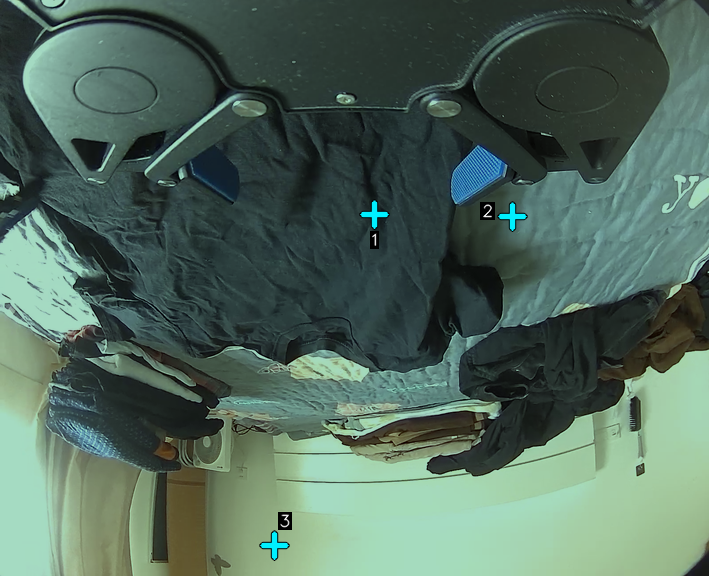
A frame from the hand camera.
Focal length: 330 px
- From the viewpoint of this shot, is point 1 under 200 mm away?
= No.
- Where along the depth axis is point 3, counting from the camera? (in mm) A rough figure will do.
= 1491
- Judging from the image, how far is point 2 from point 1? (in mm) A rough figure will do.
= 148
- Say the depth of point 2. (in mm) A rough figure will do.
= 310
